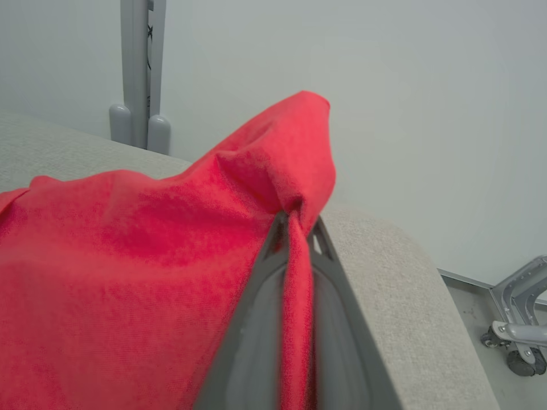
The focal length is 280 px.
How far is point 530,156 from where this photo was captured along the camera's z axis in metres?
0.483

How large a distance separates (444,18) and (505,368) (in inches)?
31.74

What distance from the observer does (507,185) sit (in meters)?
0.532

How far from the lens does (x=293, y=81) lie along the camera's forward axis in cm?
45.8

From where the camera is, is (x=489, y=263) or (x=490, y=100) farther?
(x=489, y=263)

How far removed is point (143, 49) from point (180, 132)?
0.481 ft

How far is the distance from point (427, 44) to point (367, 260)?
360 millimetres

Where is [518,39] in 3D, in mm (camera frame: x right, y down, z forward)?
(369, -252, 368)

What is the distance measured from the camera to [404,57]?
0.411 metres

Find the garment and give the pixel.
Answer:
(107, 255)

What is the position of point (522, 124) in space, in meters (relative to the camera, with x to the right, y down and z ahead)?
(0.450, -0.146, 0.447)

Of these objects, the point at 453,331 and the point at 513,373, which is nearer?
the point at 453,331

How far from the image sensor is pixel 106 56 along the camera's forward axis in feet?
1.530

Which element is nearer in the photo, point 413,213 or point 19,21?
point 19,21

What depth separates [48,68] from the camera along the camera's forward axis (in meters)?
0.485

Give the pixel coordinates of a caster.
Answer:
(522, 364)

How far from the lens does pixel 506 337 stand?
0.625m

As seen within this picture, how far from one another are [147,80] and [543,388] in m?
1.135

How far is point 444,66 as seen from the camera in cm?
41.0
